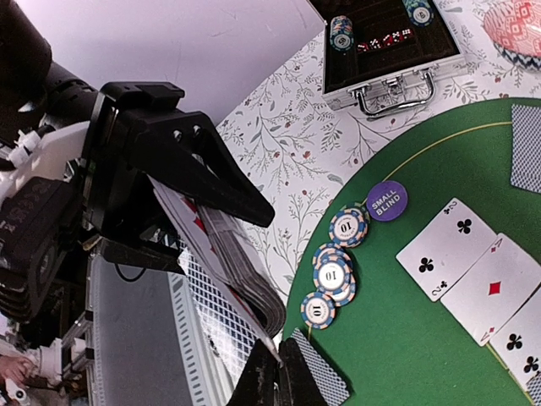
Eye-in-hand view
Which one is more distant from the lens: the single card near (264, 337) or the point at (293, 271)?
the point at (293, 271)

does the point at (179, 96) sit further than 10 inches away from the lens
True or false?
false

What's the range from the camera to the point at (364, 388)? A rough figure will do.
approx. 9 inches

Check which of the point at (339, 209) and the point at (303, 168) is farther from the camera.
the point at (303, 168)

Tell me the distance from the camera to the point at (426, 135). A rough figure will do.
approx. 11 inches

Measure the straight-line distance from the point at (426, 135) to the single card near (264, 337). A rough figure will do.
approx. 12 inches

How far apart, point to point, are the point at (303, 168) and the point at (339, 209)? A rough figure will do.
approx. 4 inches

